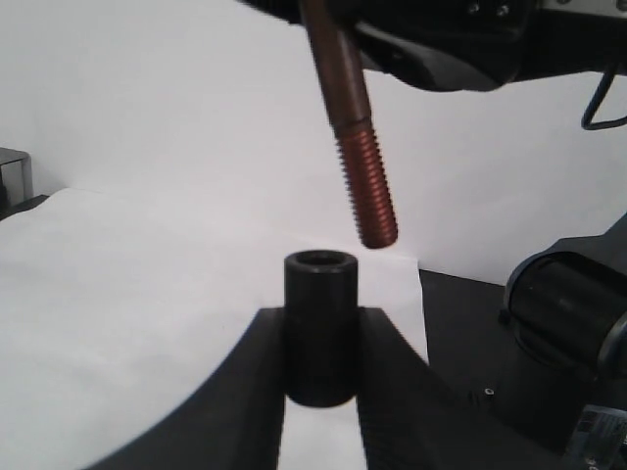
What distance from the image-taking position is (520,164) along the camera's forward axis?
65.3cm

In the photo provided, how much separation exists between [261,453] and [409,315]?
53.9 cm

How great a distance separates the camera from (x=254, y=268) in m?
0.65

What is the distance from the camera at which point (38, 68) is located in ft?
2.46

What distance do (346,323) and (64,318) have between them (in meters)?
0.47

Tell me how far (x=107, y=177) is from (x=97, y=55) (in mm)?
190

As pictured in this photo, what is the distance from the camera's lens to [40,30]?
28.75 inches

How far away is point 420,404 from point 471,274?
2.270 ft

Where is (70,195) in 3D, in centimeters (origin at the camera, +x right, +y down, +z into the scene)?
(-40.2, -3.1, 80.2)

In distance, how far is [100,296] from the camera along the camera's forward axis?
1.773 ft

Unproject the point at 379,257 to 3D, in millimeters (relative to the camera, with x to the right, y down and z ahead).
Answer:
(101, 66, 744)

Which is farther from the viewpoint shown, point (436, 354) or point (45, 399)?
point (436, 354)

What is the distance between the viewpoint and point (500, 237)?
27.54 inches

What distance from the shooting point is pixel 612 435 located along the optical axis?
386 mm

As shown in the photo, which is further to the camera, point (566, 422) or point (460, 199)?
point (460, 199)

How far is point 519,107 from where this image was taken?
627 millimetres

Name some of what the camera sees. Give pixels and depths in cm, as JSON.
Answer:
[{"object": "black sleeve", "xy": [319, 289], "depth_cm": 10.5}]

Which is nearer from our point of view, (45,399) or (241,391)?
(241,391)
